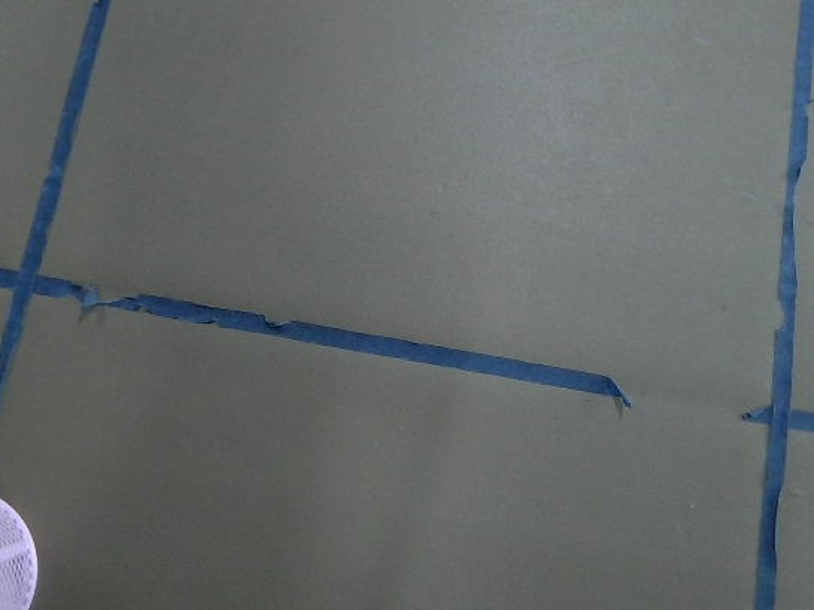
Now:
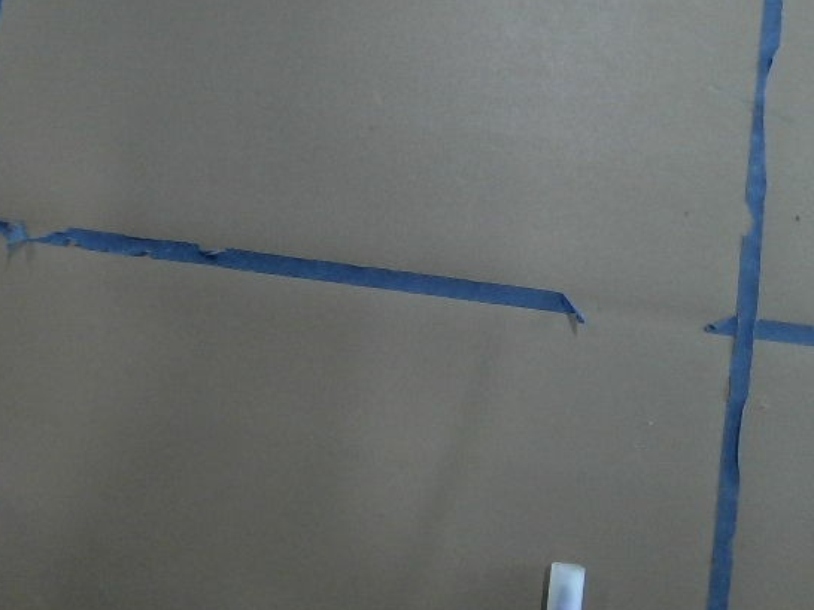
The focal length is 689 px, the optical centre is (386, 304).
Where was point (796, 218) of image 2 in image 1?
out of view
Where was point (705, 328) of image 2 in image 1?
[743, 416]
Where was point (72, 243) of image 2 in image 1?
[142, 309]
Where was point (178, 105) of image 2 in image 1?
[251, 183]
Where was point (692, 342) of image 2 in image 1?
[730, 429]
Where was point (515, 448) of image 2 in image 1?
[562, 526]
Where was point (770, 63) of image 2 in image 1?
[798, 173]
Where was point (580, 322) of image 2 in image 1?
[626, 406]
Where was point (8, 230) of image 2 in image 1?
[82, 293]
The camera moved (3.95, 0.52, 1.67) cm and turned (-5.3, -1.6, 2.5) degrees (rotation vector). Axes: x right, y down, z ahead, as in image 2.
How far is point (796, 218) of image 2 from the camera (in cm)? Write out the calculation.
In image 1: out of view, so can't triangulate
Depth: about 34.2 cm
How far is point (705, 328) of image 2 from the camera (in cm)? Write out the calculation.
In image 1: (743, 416)
Lens distortion: small
Corrected for the turn = (743, 416) rotated by (5.3, 1.6, -2.5) degrees = (767, 336)
Parallax in x = 767 - 705 = 62 px
Pixels from centre = 767 - 386 = 381 px
Depth = (focal length * move right - pixels from centre * move ahead) / parallax = (689 * 3.95 - 381 * 1.67) / 62 = (2721.55 - 636.27) / 62 = 2085.28 / 62 = 33.6 cm
